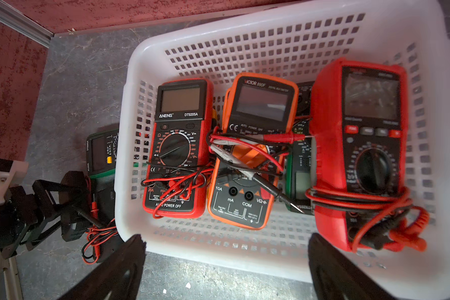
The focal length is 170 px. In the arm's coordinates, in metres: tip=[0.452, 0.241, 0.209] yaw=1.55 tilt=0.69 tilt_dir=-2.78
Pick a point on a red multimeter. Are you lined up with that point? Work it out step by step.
Red multimeter: at (180, 151)
Going straight down, the gripper lands at: (250, 211)
Offset right in the picture ≈ -0.094 m
Offset up in the picture ≈ 0.068 m
Picture right, in the arm's axes = (cos(yaw), sin(yaw)) = (cos(1.55), sin(1.55)) = (0.021, 1.000)
Picture up, in the arm's axes = (-sin(yaw), cos(yaw)) = (-1.000, 0.021)
Move = offset right · picture right + offset up · picture up = -0.094 · (0.021, 1.000) + 0.068 · (-1.000, 0.021) = (-0.070, -0.093) m
Goal = tip + move = (0.452, 0.241) + (-0.070, -0.093) = (0.382, 0.148) m
Distance to move = √((-0.070)² + (-0.093)²) = 0.116 m
Lined up (within 0.02 m)? 0.116 ≥ 0.02, so no
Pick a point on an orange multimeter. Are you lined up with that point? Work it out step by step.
Orange multimeter: at (262, 97)
Going straight down, the gripper lands at: (250, 211)
Offset right in the picture ≈ 0.017 m
Offset up in the picture ≈ 0.125 m
Picture right, in the arm's axes = (cos(yaw), sin(yaw)) = (cos(1.55), sin(1.55)) = (0.021, 1.000)
Picture up, in the arm's axes = (-sin(yaw), cos(yaw)) = (-1.000, 0.021)
Move = offset right · picture right + offset up · picture up = 0.017 · (0.021, 1.000) + 0.125 · (-1.000, 0.021) = (-0.125, 0.020) m
Goal = tip + move = (0.452, 0.241) + (-0.125, 0.020) = (0.327, 0.261) m
Distance to move = √((-0.125)² + 0.020²) = 0.127 m
Lined up (within 0.02 m)? 0.127 ≥ 0.02, so no
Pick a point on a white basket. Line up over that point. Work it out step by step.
White basket: at (282, 42)
Going straight down, the gripper lands at: (250, 211)
Offset right in the picture ≈ 0.044 m
Offset up in the picture ≈ 0.195 m
Picture right, in the arm's axes = (cos(yaw), sin(yaw)) = (cos(1.55), sin(1.55)) = (0.021, 1.000)
Picture up, in the arm's axes = (-sin(yaw), cos(yaw)) = (-1.000, 0.021)
Move = offset right · picture right + offset up · picture up = 0.044 · (0.021, 1.000) + 0.195 · (-1.000, 0.021) = (-0.194, 0.048) m
Goal = tip + move = (0.452, 0.241) + (-0.194, 0.048) = (0.258, 0.289) m
Distance to move = √((-0.194)² + 0.048²) = 0.200 m
Lined up before moving (within 0.02 m)? 0.200 ≥ 0.02, so no
